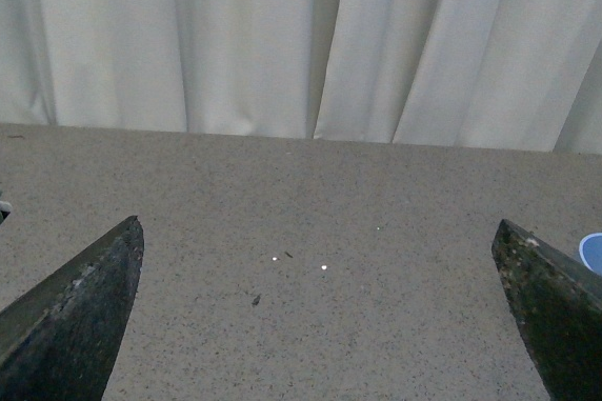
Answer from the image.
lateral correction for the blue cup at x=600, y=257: Right
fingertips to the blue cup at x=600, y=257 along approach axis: 19.6 centimetres
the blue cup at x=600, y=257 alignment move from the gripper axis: 27.8 centimetres right; 19.4 centimetres down
